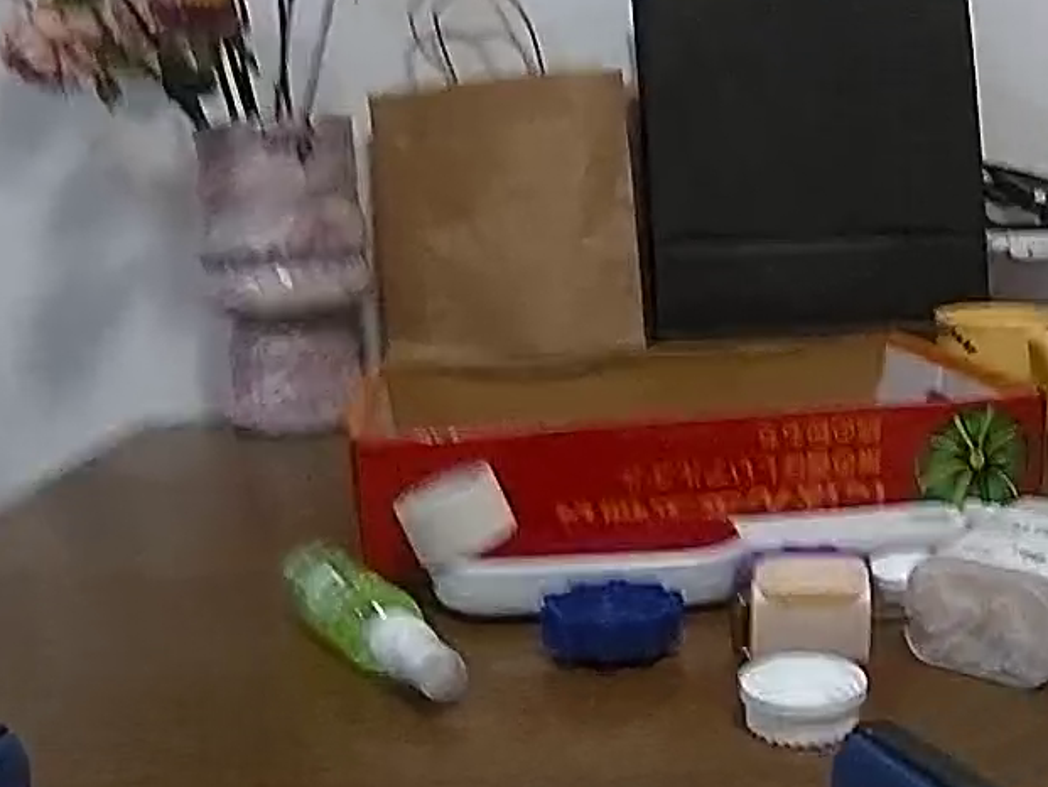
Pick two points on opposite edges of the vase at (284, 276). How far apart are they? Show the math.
Physical size ≈ 12.1 cm
Edges: (210, 284), (368, 269)
Apparent size = √((368 - 210)² + (284 - 269)²) = 159 px
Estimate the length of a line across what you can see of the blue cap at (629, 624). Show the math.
Physical size ≈ 5.2 cm
Edges: (540, 624), (680, 624)
Apparent size = 680 - 540 = 140 px
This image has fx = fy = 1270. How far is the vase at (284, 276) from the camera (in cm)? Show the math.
Distance = focal length · physical size / apparent size = 1270 · 12.1 / 159 = 96.6 cm
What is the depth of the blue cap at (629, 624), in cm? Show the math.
Distance = focal length · physical size / apparent size = 1270 · 5.2 / 140 = 47.2 cm
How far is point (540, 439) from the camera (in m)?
0.554
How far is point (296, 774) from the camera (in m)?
0.393
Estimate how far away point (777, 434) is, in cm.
55.2
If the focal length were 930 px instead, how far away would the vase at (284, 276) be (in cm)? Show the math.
Distance = focal length · physical size / apparent size = 930 · 12.1 / 159 = 70.8 cm
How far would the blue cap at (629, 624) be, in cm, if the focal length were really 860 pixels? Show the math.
Distance = focal length · physical size / apparent size = 860 · 5.2 / 140 = 31.9 cm
